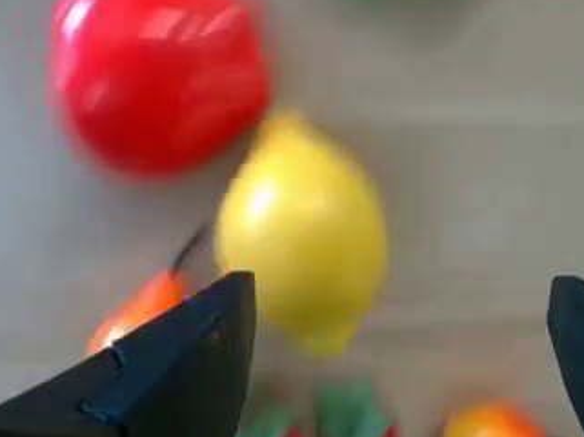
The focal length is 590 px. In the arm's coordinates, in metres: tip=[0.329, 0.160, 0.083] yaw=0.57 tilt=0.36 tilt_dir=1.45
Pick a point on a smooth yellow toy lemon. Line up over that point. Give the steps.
Smooth yellow toy lemon: pixel (302, 257)
Going straight down, the gripper lands at: (357, 275)
Offset right in the image ≈ -0.013 m
Offset up in the image ≈ 0.005 m
Image right, in the arm's axes = (cos(yaw), sin(yaw)) = (cos(0.57), sin(0.57)) = (0.842, 0.540)
Image up, in the arm's axes = (-sin(yaw), cos(yaw)) = (-0.540, 0.842)
Move = offset right × image right + offset up × image up = -0.013 × (0.842, 0.540) + 0.005 × (-0.540, 0.842) = (-0.014, -0.003) m
New position = tip + move = (0.329, 0.160) + (-0.014, -0.003) = (0.315, 0.157) m
Length of the move = √((-0.014)² + (-0.003)²) = 0.014 m
Lined up to begin with (within 0.02 m)? 0.014 < 0.02, so yes
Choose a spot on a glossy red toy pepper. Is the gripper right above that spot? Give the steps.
Glossy red toy pepper: pixel (157, 70)
Going straight down, the gripper lands at: (357, 275)
Offset right in the image ≈ -0.046 m
Offset up in the image ≈ 0.049 m
Image right, in the arm's axes = (cos(yaw), sin(yaw)) = (cos(0.57), sin(0.57)) = (0.842, 0.540)
Image up, in the arm's axes = (-sin(yaw), cos(yaw)) = (-0.540, 0.842)
Move = offset right × image right + offset up × image up = -0.046 × (0.842, 0.540) + 0.049 × (-0.540, 0.842) = (-0.065, 0.016) m
New position = tip + move = (0.329, 0.160) + (-0.065, 0.016) = (0.264, 0.176) m
Length of the move = √((-0.065)² + 0.016²) = 0.067 m
Lined up (within 0.02 m)? 0.067 ≥ 0.02, so no
